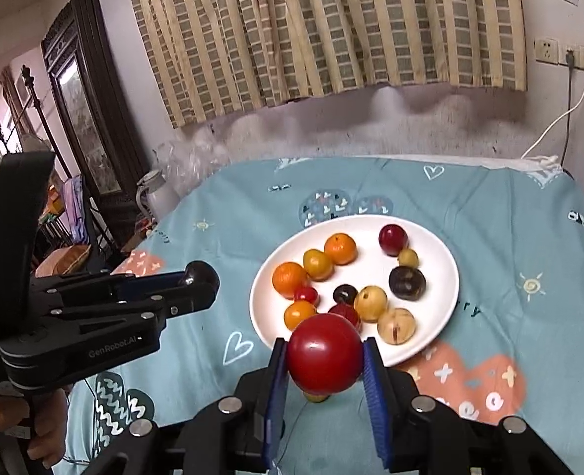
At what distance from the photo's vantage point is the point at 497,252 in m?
0.342

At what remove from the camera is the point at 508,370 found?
0.719 ft

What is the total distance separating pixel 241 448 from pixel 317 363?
0.153 ft

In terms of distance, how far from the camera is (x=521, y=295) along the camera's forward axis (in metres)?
0.280

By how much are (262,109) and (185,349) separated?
1.081 meters

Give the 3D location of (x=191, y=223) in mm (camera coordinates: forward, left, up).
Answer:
(655, 223, 34)

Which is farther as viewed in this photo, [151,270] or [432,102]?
[432,102]

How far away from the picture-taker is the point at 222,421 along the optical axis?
0.068m

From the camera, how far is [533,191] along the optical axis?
404mm

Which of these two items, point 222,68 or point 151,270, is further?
point 222,68

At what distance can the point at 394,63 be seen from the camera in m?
0.808

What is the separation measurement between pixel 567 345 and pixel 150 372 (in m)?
0.523

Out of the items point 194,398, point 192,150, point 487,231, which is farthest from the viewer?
point 192,150

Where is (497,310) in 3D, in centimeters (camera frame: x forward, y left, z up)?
(27.9, -22.9, -7.7)

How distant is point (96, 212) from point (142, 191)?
45.70 inches

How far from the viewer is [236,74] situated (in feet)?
3.369

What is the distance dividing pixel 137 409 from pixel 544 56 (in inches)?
52.31

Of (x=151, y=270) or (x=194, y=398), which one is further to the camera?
(x=151, y=270)

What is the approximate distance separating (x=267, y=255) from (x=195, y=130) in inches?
46.24

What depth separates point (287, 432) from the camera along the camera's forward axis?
0.260 m

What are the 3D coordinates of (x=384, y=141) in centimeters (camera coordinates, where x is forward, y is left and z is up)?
(110.1, -34.6, 37.7)

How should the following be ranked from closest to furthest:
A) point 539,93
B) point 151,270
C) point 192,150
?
point 151,270 → point 539,93 → point 192,150

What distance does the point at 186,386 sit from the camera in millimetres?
338
